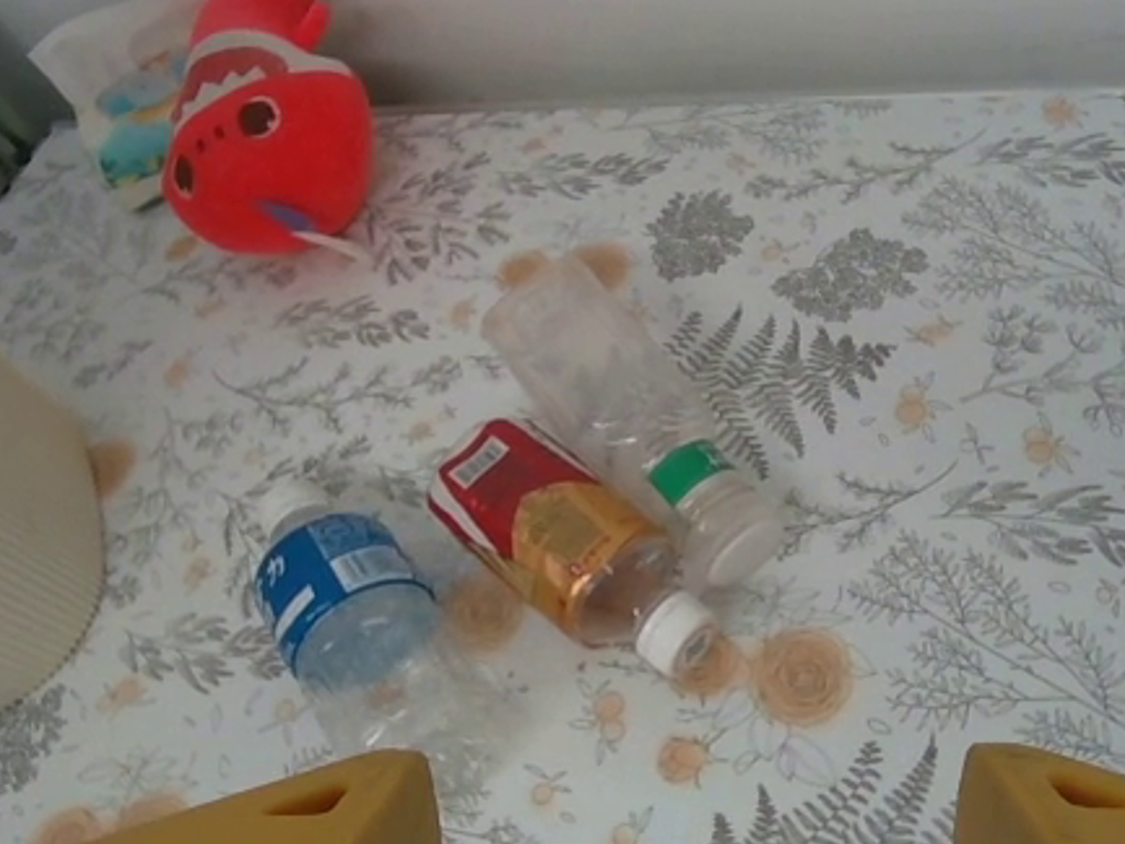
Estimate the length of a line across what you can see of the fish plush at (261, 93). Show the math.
Actual size: about 10.3 cm
Opposite edges: (180, 93), (365, 93)
Size in pixels = 365 - 180 = 185 px
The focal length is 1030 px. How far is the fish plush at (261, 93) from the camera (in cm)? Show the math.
Distance = focal length * actual size / size in pixels = 1030 * 10.3 / 185 = 57.3 cm
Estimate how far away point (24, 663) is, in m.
0.482
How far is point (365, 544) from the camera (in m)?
0.419
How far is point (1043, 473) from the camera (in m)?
0.427
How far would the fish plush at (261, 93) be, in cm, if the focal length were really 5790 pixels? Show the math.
Distance = focal length * actual size / size in pixels = 5790 * 10.3 / 185 = 322.4 cm
